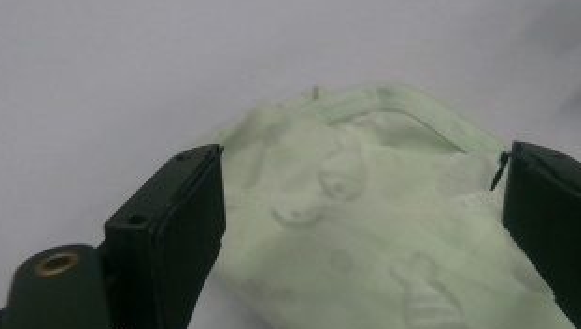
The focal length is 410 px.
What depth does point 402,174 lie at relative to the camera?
160 millimetres

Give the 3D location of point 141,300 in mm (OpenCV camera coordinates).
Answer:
(-25, 23, 71)

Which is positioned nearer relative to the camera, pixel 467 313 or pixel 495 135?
pixel 467 313

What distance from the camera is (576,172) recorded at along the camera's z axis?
0.252 ft

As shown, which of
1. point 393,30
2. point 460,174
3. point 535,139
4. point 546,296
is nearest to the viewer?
point 546,296

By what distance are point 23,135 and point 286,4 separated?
0.14 m

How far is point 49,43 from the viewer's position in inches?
8.27

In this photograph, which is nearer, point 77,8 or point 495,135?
point 495,135

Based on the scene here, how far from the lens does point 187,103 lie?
0.19 m

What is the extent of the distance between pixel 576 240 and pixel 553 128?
131 millimetres

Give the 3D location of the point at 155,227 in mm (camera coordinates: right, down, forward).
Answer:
(-22, 10, 69)

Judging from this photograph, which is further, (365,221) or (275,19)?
(275,19)

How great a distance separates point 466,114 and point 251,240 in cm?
11.5

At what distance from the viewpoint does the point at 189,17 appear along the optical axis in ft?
0.71

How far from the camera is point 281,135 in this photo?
6.20 inches

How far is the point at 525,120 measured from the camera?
180 mm

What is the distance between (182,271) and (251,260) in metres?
0.06

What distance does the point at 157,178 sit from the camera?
0.09 metres

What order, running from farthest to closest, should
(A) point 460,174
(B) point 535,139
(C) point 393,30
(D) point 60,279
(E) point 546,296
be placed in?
(C) point 393,30
(B) point 535,139
(A) point 460,174
(E) point 546,296
(D) point 60,279

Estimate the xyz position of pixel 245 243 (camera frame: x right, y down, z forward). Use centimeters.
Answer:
(-1.5, 2.6, 13.9)

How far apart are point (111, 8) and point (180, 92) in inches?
2.84

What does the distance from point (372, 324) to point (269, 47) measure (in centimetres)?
13.9

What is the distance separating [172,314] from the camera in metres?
0.07
